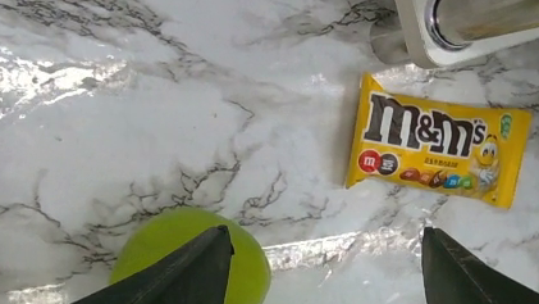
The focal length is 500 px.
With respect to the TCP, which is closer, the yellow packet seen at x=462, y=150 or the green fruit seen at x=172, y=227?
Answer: the green fruit
